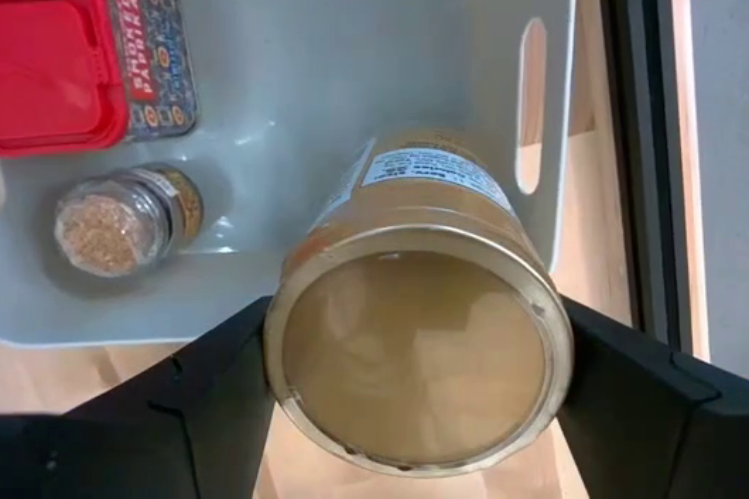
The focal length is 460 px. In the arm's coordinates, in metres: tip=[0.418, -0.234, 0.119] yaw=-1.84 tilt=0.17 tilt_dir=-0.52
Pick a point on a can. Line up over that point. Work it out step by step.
Can: pixel (417, 323)
Going straight down, the gripper lands at: (416, 319)
Error right in the picture ≈ -0.002 m
Error up in the picture ≈ 0.009 m
Picture right, in the arm's axes = (cos(yaw), sin(yaw)) = (cos(-1.84), sin(-1.84)) = (-0.266, -0.964)
Picture up, in the arm's axes = (-sin(yaw), cos(yaw)) = (0.964, -0.266)
Move = error right × picture right + error up × picture up = -0.002 × (-0.266, -0.964) + 0.009 × (0.964, -0.266) = (0.009, 0.000) m
Target = tip + move = (0.418, -0.234) + (0.009, 0.000) = (0.427, -0.234) m
Length of the move = √(0.009² + 0.000²) = 0.009 m
Lined up already (within 0.02 m)? 0.009 < 0.02, so yes
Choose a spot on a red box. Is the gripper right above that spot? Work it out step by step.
Red box: pixel (21, 61)
Going straight down, the gripper lands at: (416, 319)
Error right in the picture ≈ -0.103 m
Error up in the picture ≈ 0.062 m
Picture right, in the arm's axes = (cos(yaw), sin(yaw)) = (cos(-1.84), sin(-1.84)) = (-0.266, -0.964)
Picture up, in the arm's axes = (-sin(yaw), cos(yaw)) = (0.964, -0.266)
Move = error right × picture right + error up × picture up = -0.103 × (-0.266, -0.964) + 0.062 × (0.964, -0.266) = (0.087, 0.083) m
Target = tip + move = (0.418, -0.234) + (0.087, 0.083) = (0.505, -0.151) m
Length of the move = √(0.087² + 0.083²) = 0.120 m
Lined up (within 0.02 m)? 0.120 ≥ 0.02, so no
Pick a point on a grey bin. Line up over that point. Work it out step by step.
Grey bin: pixel (346, 75)
Going straight down, the gripper lands at: (416, 319)
Error right in the picture ≈ -0.017 m
Error up in the picture ≈ 0.072 m
Picture right, in the arm's axes = (cos(yaw), sin(yaw)) = (cos(-1.84), sin(-1.84)) = (-0.266, -0.964)
Picture up, in the arm's axes = (-sin(yaw), cos(yaw)) = (0.964, -0.266)
Move = error right × picture right + error up × picture up = -0.017 × (-0.266, -0.964) + 0.072 × (0.964, -0.266) = (0.074, -0.003) m
Target = tip + move = (0.418, -0.234) + (0.074, -0.003) = (0.492, -0.237) m
Length of the move = √(0.074² + (-0.003)²) = 0.074 m
Lined up already (within 0.02 m)? 0.074 ≥ 0.02, so no
